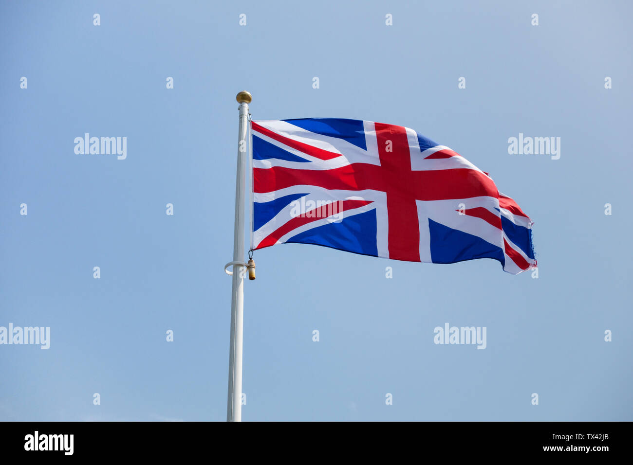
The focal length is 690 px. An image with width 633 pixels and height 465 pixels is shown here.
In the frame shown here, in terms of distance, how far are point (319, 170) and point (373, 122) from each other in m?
1.91

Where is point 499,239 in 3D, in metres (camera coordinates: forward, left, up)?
(14.49, -3.86, -0.15)

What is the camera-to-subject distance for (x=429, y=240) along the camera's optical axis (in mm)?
14312

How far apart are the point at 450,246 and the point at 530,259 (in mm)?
1971

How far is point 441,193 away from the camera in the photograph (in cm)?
1488

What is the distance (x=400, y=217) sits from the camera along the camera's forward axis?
14.4 m

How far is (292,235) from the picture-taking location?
1304 centimetres

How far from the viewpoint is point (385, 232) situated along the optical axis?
14055 mm

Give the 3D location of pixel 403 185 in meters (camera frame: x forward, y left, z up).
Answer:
(14.79, -1.87, 1.02)

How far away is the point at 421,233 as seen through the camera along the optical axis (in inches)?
567

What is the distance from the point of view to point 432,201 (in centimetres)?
1477

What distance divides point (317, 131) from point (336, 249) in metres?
2.72

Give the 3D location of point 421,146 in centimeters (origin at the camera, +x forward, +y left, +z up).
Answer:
(1516, -233, 190)

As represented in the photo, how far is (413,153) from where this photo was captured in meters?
15.1

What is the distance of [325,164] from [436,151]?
2.70 metres

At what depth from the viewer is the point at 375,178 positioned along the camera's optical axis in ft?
48.0

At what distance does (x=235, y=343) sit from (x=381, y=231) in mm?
4274

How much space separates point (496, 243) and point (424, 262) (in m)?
1.65
